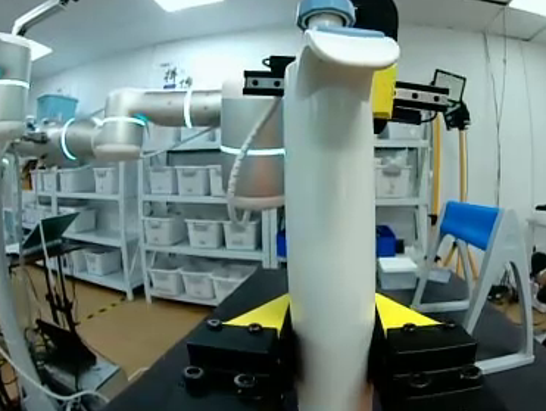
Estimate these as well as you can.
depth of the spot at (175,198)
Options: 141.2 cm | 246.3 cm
246.3 cm
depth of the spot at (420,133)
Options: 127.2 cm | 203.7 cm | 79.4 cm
203.7 cm
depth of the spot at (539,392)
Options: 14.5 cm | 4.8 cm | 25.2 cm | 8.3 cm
25.2 cm
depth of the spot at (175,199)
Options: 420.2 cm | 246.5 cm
246.5 cm
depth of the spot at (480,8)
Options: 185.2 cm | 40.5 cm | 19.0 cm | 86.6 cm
185.2 cm
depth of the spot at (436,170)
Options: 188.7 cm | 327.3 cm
188.7 cm
